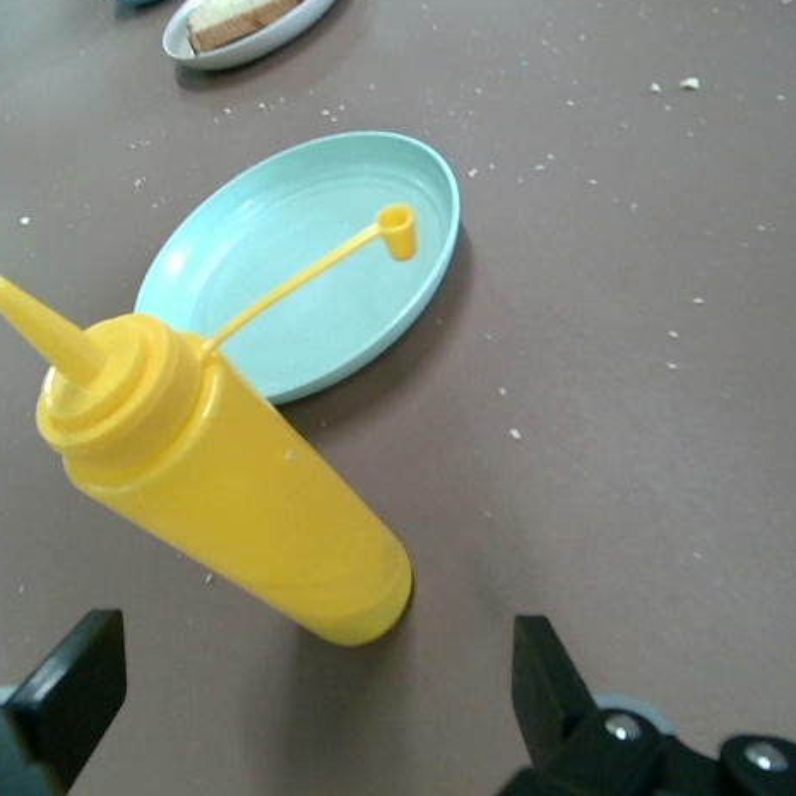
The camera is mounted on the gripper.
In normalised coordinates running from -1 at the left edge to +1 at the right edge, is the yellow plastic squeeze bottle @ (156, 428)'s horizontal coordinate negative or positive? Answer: Negative
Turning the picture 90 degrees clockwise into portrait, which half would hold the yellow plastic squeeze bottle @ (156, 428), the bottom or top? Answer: Top
